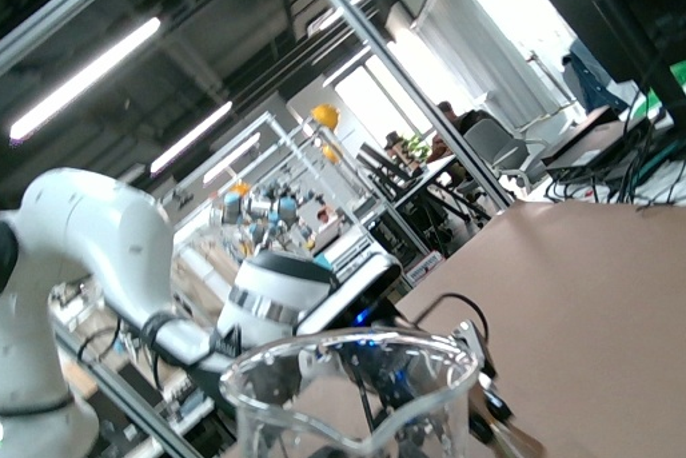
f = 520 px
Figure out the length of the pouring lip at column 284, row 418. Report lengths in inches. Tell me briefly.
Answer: Roughly 2.0 inches at its longest.
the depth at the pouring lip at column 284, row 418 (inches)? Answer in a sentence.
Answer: The pouring lip at column 284, row 418 sits about 4.0 inches away.
